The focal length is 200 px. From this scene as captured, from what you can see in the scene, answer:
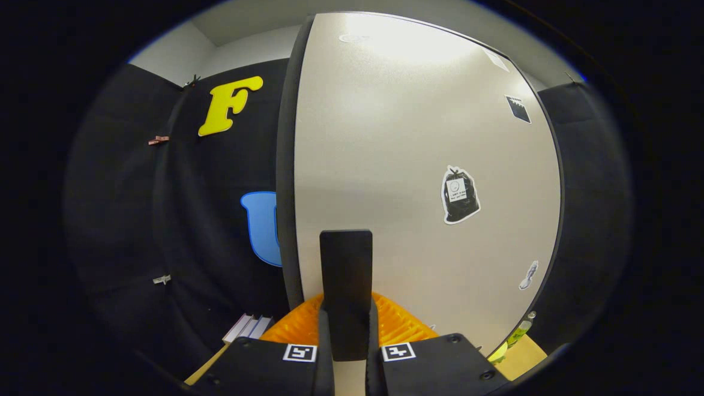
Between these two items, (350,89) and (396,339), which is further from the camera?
(350,89)

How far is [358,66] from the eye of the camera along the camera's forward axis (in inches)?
5.75

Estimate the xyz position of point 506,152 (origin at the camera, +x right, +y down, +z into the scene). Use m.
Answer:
(0.165, -0.061, 0.158)

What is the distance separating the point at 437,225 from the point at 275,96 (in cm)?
74.0

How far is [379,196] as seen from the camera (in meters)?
0.15

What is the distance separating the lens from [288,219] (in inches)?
5.83

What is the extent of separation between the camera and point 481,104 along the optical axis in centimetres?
15.6

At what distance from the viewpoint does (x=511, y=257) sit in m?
0.16

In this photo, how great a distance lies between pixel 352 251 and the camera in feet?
0.36

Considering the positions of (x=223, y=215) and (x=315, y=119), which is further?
(x=223, y=215)

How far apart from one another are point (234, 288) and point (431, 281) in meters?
0.76

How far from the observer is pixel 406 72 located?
15.0 centimetres

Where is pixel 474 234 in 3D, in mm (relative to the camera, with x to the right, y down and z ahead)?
(115, 37, 155)

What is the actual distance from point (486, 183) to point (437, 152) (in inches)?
2.44

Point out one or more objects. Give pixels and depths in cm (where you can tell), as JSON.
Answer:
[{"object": "yellow-green bottle", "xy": [519, 331]}, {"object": "black bag-shaped sticker", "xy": [460, 195], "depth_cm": 15.4}]

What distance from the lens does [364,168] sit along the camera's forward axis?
148 millimetres

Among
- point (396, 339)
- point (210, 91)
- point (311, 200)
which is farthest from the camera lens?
point (210, 91)

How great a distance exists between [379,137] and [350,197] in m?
0.06
